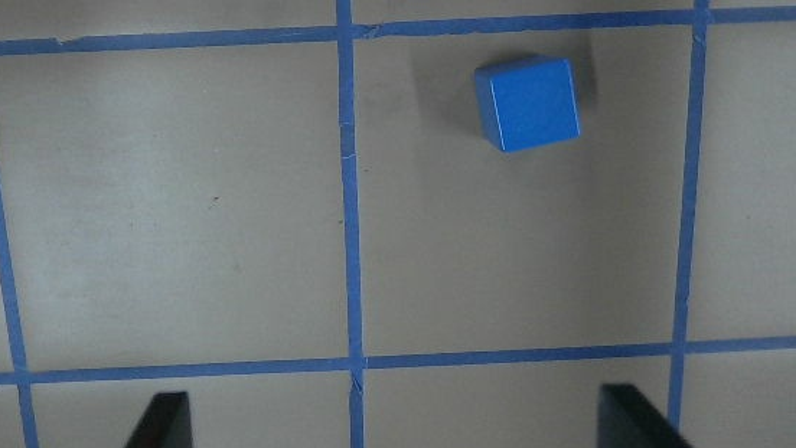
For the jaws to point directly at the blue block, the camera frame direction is up.
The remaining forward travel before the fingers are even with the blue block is 256 mm.
